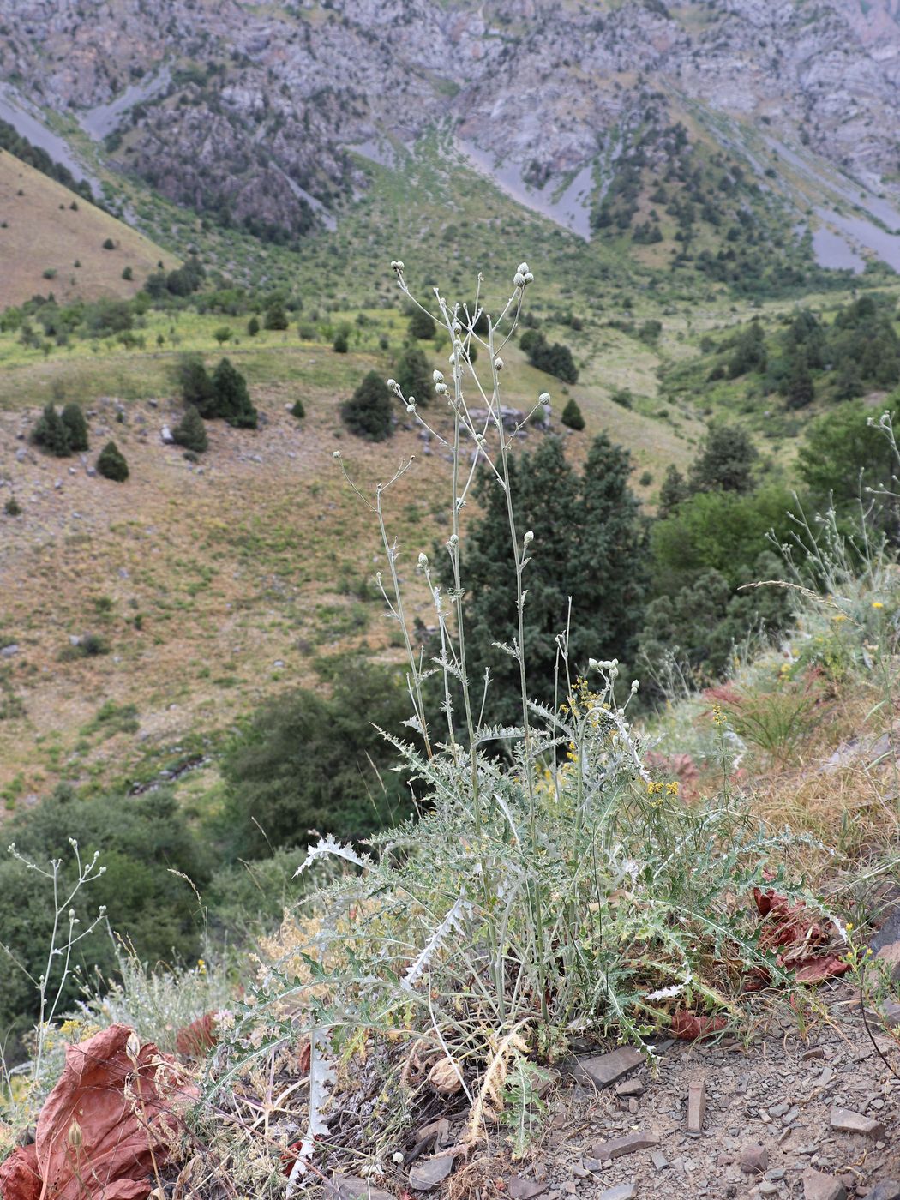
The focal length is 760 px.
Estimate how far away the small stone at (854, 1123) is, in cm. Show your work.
Endpoints: (830, 1116), (884, 1131)
Physical size ~ 8.9 cm
Apparent size = sqrt((884 - 830)**2 + (1131 - 1116)**2) = 56 px
Distance = focal length * physical size / apparent size = 760 * 8.9 / 56 = 120.8 cm
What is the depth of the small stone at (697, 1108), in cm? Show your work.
Endpoints: (697, 1081), (695, 1134)
Physical size ~ 9.5 cm
Apparent size = sqrt((697 - 695)**2 + (1134 - 1081)**2) = 53 px
Distance = focal length * physical size / apparent size = 760 * 9.5 / 53 = 136.2 cm
